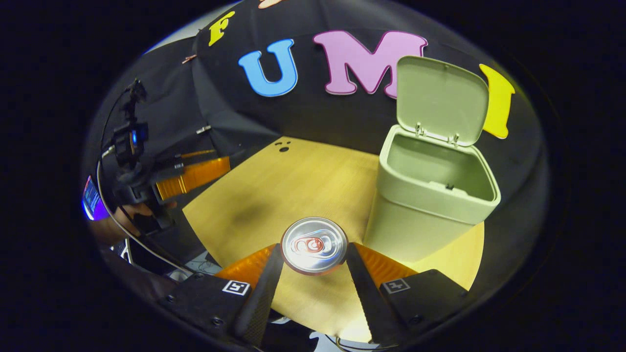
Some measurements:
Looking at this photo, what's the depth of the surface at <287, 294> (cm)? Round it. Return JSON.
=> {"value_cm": 27}
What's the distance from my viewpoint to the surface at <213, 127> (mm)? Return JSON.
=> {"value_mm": 823}
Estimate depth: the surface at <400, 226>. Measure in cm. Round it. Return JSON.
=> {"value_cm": 21}
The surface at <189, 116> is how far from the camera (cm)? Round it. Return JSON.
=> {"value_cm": 63}
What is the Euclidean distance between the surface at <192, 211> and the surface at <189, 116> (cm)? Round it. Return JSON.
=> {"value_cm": 62}
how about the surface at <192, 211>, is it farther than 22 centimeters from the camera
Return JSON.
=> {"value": true}
